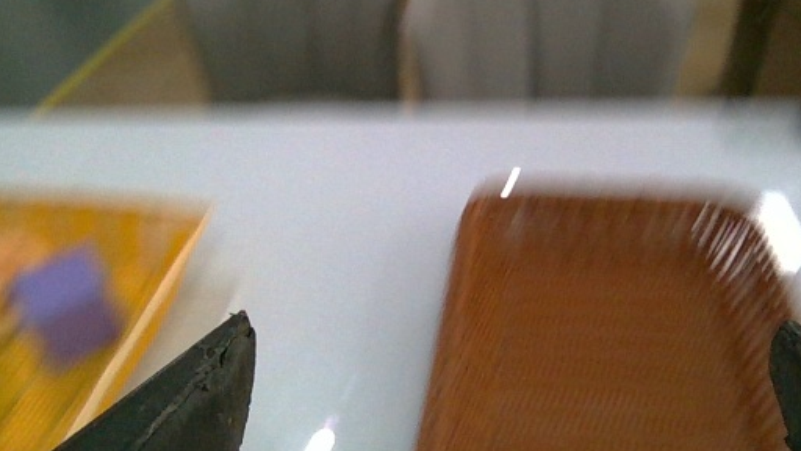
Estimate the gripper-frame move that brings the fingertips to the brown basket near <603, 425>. 82 millimeters right, 257 millimeters down, 197 millimeters forward
